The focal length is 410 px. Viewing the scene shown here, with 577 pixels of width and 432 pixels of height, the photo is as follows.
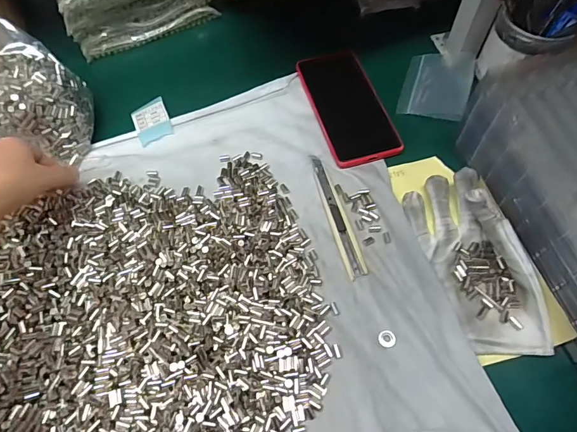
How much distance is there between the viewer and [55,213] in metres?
0.418

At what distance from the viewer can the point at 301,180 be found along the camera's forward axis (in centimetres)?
43.4

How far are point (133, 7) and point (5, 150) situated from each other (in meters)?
0.268

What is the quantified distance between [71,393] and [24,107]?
0.273 metres

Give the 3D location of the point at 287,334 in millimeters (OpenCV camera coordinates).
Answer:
(-1, 100, 353)

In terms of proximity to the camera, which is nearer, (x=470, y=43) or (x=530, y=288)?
(x=530, y=288)

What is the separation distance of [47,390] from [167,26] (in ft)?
1.446

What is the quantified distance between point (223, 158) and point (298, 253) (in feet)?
0.459

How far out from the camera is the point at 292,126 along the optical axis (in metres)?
0.464

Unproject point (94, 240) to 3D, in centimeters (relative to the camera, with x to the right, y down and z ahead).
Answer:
(-18.8, 2.3, 39.9)

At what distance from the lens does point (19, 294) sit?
1.204 ft

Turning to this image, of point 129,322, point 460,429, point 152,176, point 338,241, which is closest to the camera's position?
point 460,429

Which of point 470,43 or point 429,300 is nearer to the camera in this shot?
point 429,300

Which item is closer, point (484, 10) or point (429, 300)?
point (429, 300)

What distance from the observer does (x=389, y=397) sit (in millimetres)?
336

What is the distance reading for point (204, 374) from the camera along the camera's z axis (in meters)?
0.334

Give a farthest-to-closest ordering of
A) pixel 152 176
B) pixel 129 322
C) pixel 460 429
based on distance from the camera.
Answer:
1. pixel 152 176
2. pixel 129 322
3. pixel 460 429

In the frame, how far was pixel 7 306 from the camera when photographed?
1.187 feet

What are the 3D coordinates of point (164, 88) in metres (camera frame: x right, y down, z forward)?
(-0.166, -0.172, 0.540)

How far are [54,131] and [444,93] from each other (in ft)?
1.400

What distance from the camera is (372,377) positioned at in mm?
341

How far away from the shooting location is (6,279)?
1.227 feet

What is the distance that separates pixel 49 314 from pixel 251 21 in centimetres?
43.7
